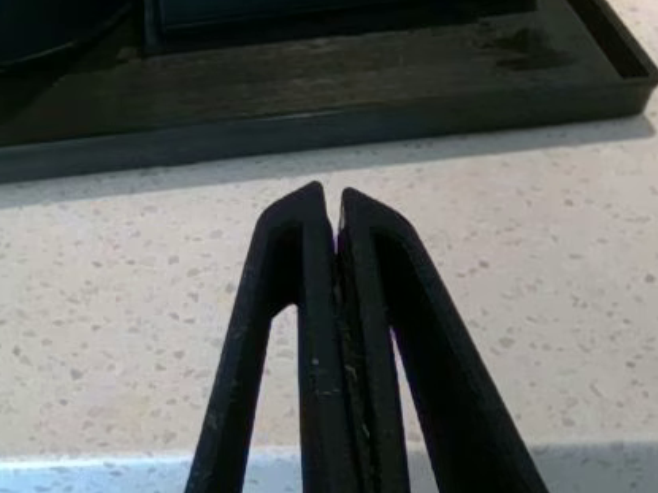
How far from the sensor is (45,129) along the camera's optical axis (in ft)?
1.268

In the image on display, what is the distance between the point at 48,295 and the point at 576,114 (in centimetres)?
20.4

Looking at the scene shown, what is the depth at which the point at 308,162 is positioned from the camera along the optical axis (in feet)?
1.241

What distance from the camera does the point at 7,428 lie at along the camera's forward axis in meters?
0.287

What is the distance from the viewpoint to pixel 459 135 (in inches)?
15.34

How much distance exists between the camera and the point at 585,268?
1.110ft

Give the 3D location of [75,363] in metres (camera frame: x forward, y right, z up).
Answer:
(0.306, -0.078, -0.036)

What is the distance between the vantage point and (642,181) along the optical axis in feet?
1.217

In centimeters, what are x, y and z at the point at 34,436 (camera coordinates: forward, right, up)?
(28.6, -8.5, -5.4)

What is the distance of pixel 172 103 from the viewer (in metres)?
0.399

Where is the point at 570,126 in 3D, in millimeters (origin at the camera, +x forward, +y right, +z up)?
(394, 88, 45)

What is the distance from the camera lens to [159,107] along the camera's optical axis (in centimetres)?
39.7

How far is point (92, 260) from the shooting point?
33.9 cm
